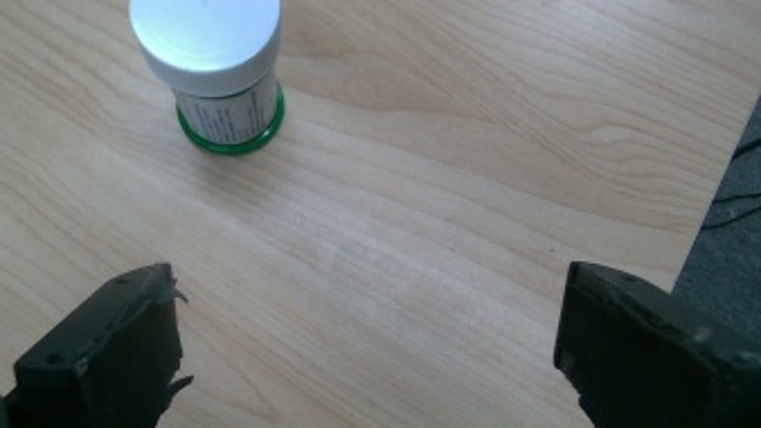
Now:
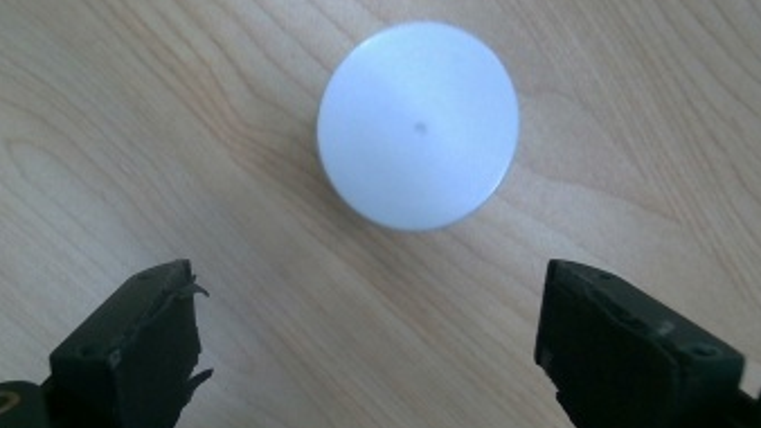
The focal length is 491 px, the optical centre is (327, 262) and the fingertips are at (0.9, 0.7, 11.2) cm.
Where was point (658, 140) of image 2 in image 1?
[447, 67]
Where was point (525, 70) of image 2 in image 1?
[328, 43]
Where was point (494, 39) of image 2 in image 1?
[297, 28]
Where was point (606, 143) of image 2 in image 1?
[408, 76]
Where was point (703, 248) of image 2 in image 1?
[522, 137]
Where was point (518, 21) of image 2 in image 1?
[312, 14]
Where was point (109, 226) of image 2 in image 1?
[5, 225]
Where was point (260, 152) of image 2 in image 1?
[133, 138]
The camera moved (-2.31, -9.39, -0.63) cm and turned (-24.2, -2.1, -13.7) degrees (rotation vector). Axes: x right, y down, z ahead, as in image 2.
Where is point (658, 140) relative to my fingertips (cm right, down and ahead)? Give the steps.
Match in image 1: (447, 67)
Lens distortion: small
With the camera's turn undone = (447, 67) rotated by (24.2, 2.1, 13.7) degrees = (595, -191)
Parallax in y = -191 − 140 = -331 px
Pixels from centre = -191 − 262 = -453 px
Depth = (focal length × move down − pixels from centre × move ahead) ÷ parallax = (491 × (-9.39) − (-453) × (-0.63)) ÷ (-331) = (-4610.49 − 285.39) ÷ (-331) = -4895.88 ÷ (-331) = 14.8 cm
Right of the camera = (x − centre x) × depth ÷ focal length = (658 − 327) × 14.8 ÷ 491 = 10.0 cm
Down from the camera = (y − centre y) × depth ÷ focal length = (140 − 262) × 14.8 ÷ 491 = -3.7 cm
Offset = (right, down, depth) − fingertips = (10.0, -3.7, 14.8) − (0.9, 0.7, 11.2) = (9.1, -4.4, 3.6) cm
Is that point where the fingertips would close? no
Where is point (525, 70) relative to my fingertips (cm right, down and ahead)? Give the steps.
Match in image 1: (328, 43)
Lens distortion: small
With the camera's turn undone = (328, 43) rotated by (24.2, 2.1, 13.7) degrees = (452, -274)
Parallax in y = -274 − 70 = -344 px
Pixels from centre = -274 − 262 = -536 px
Depth = (focal length × move down − pixels from centre × move ahead) ÷ parallax = (491 × (-9.39) − (-536) × (-0.63)) ÷ (-344) = (-4610.49 − 337.68) ÷ (-344) = -4948.17 ÷ (-344) = 14.4 cm
Right of the camera = (x − centre x) × depth ÷ focal length = (525 − 327) × 14.4 ÷ 491 = 5.8 cm
Down from the camera = (y − centre y) × depth ÷ focal length = (70 − 262) × 14.4 ÷ 491 = -5.6 cm
Offset = (right, down, depth) − fingertips = (5.8, -5.6, 14.4) − (0.9, 0.7, 11.2) = (4.9, -6.3, 3.2) cm
Is that point where the fingertips would close? no
